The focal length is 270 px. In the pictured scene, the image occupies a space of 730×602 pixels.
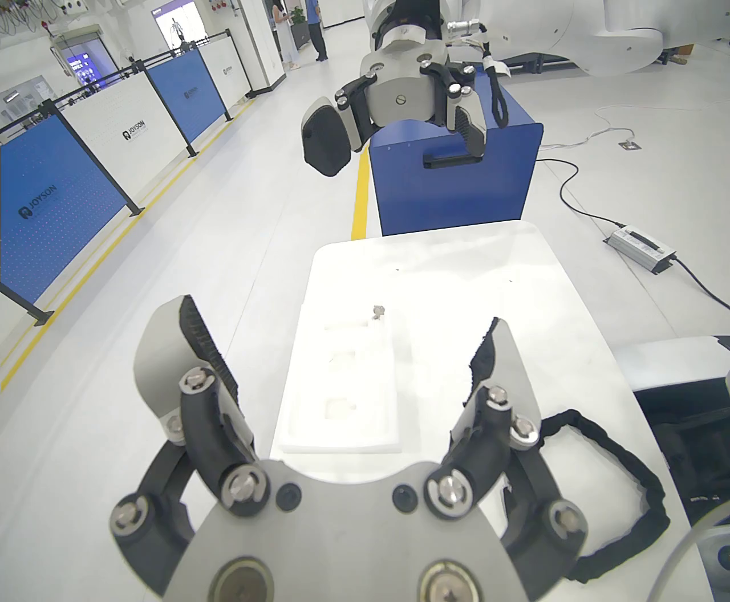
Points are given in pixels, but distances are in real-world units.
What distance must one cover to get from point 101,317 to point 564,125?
3.938m

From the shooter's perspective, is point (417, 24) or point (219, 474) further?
point (417, 24)

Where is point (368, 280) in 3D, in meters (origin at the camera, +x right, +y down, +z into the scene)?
(0.048, -0.064, 0.688)

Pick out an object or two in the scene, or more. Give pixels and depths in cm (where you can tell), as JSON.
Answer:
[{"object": "power brick", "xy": [641, 247], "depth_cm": 119.5}, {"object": "chain", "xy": [378, 312]}, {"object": "tray", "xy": [342, 399], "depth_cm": 47.3}, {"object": "blue cabinet", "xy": [456, 183], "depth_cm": 71.0}]

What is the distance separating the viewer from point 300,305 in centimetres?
151.3

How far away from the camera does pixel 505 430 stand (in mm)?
74

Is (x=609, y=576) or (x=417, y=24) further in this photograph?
(x=609, y=576)

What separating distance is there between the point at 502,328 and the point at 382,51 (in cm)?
25.2

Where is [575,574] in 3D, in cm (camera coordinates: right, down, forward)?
(26.0, 30.9, 27.4)

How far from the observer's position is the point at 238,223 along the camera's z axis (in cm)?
225.3

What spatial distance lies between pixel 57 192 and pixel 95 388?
6.306ft

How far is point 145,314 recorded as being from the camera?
176.1cm

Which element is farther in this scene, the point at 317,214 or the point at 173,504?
the point at 317,214

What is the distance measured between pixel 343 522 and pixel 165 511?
48mm

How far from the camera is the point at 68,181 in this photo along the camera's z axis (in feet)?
7.303

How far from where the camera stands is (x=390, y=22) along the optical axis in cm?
22.6

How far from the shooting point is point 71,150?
2.237m

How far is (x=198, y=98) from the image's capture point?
387.1cm
